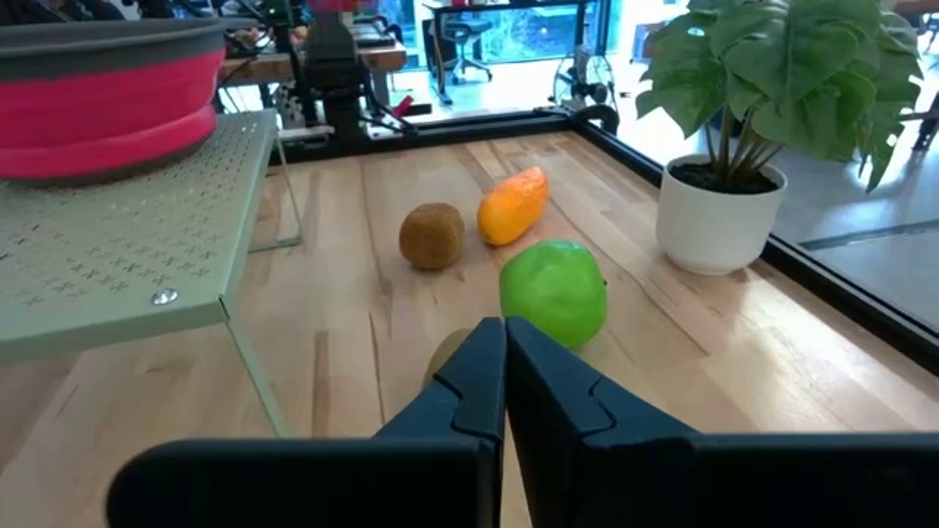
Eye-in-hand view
Input: If a sensor reports each object's distance from the lens in meters, which reading would be lower, the green ball or the small orange fruit @ x=514, y=204?
Output: the green ball
Input: If this image is rotated 90 degrees counterclockwise, would the green ball end up below or above the gripper?
Output: above
Input: Stretching a string straight from the camera to each, which of the green ball or the small orange fruit @ x=514, y=204 needs less string?
Output: the green ball
